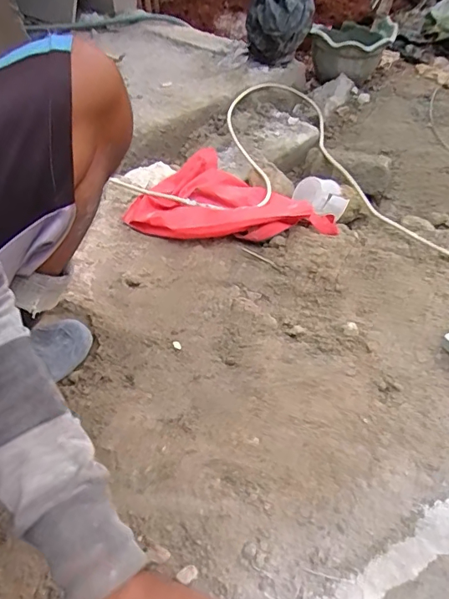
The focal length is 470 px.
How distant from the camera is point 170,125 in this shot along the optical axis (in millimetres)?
1194

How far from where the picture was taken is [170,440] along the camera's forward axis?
0.625 m

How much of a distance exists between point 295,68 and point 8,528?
1.337 metres

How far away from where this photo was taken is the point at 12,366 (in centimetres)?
33.1

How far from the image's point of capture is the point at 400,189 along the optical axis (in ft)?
3.850

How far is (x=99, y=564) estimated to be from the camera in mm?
295

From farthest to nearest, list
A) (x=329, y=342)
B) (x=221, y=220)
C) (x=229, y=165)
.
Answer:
(x=229, y=165), (x=221, y=220), (x=329, y=342)

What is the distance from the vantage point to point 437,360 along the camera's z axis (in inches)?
28.56

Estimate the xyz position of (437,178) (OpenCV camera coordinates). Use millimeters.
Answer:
(513, -292, 1147)

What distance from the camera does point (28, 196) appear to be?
443mm

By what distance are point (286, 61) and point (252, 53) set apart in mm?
113

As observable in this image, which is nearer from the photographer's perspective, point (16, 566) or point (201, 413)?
point (16, 566)

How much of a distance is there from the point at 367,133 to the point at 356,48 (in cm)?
23.9

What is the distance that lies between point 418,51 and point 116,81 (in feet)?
5.422

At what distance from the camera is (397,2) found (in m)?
2.023

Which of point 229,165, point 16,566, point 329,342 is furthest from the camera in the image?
point 229,165

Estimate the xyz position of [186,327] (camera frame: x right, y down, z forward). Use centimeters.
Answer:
(-6.3, 4.6, 78.1)

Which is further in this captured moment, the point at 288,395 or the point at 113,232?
the point at 113,232

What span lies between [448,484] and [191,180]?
0.734m

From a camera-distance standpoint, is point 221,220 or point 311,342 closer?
point 311,342

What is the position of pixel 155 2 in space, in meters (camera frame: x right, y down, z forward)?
(-0.315, -1.362, 2.157)

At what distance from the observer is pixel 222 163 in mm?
1198

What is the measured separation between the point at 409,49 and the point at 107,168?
1.683 meters
